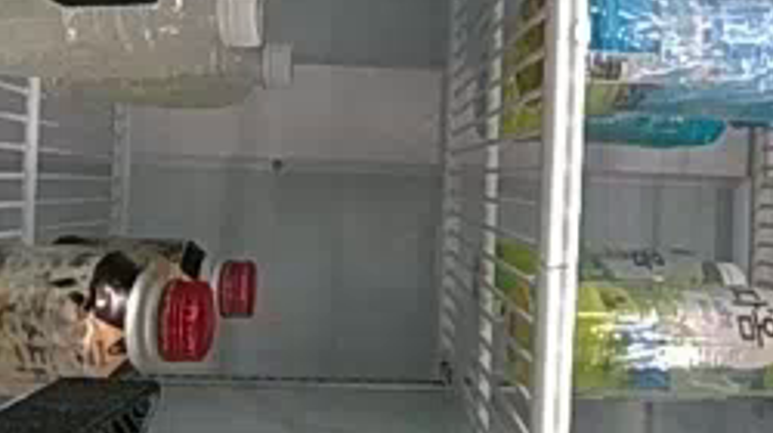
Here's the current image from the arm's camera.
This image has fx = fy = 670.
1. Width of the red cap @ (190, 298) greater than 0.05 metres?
no
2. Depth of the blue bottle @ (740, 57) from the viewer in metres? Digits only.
0.308
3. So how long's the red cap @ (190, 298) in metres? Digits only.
0.035
